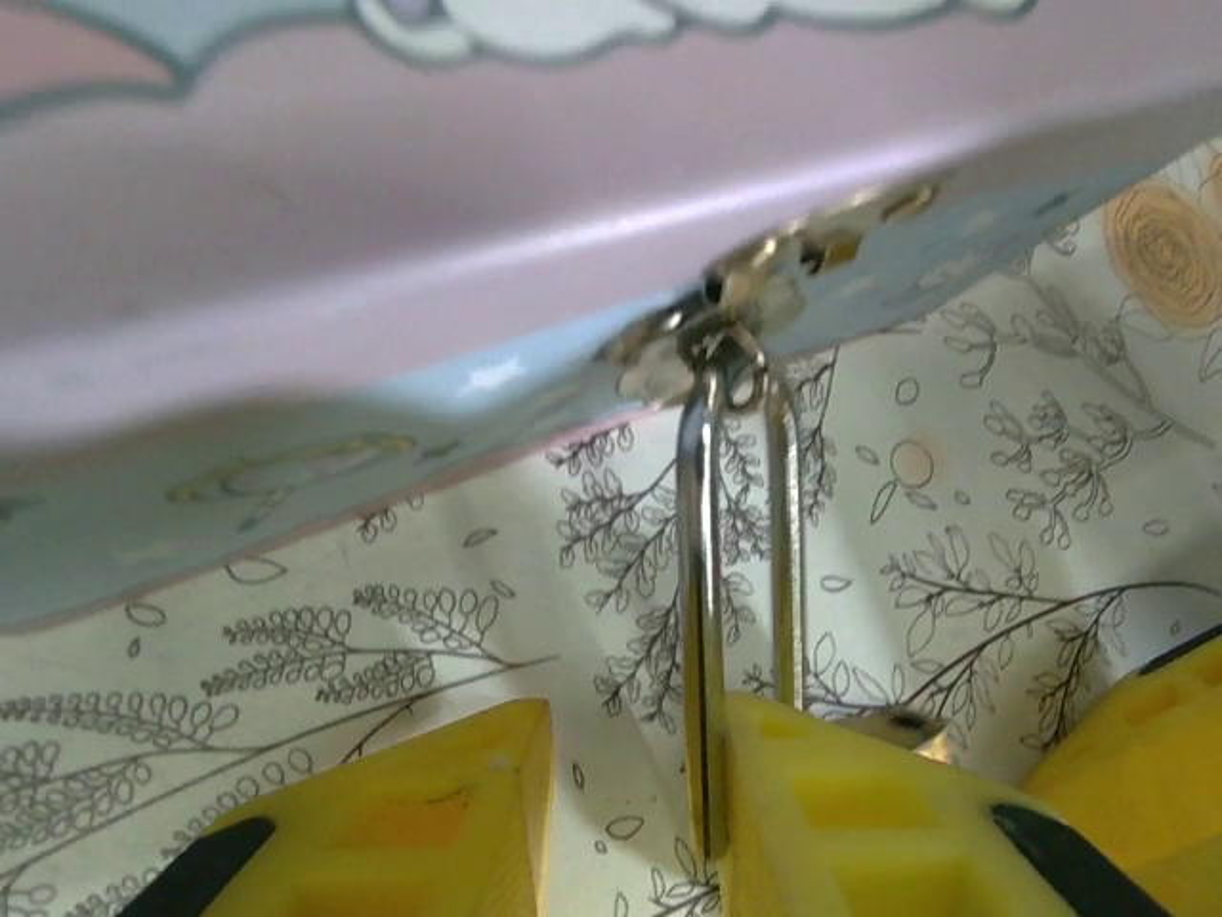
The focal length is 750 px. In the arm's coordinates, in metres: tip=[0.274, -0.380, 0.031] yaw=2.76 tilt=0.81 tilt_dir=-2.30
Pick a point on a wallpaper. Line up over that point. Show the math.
Wallpaper: pixel (1012, 467)
Spot straight below the gripper: (602, 728)
Gap right in the picture ~ 0.081 m
Gap up in the picture ~ 0.044 m
Picture right, in the arm's axes = (cos(yaw), sin(yaw)) = (cos(2.76), sin(2.76)) = (-0.928, 0.372)
Picture up, in the arm's axes = (-sin(yaw), cos(yaw)) = (-0.372, -0.928)
Move = gap right * picture right + gap up * picture up = 0.081 * (-0.928, 0.372) + 0.044 * (-0.372, -0.928) = (-0.092, -0.011) m
New position = tip + move = (0.274, -0.380) + (-0.092, -0.011) = (0.182, -0.391) m
Length of the move = sqrt((-0.092)**2 + (-0.011)**2) = 0.093 m
Lined up before moving (within 0.02 m)? 0.093 >= 0.02, so no
